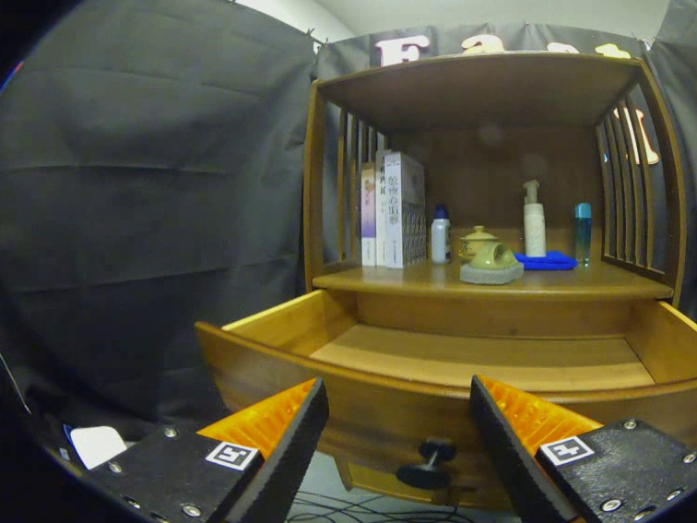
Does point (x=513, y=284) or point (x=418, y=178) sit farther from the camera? Point (x=418, y=178).
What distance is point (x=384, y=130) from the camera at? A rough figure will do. About 68 centimetres.
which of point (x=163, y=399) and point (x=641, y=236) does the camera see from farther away Point (x=163, y=399).
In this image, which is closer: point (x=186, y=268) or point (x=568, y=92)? Point (x=568, y=92).
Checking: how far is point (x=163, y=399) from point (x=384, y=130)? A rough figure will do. About 118 centimetres.
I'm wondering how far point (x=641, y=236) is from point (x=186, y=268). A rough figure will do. About 111 centimetres.
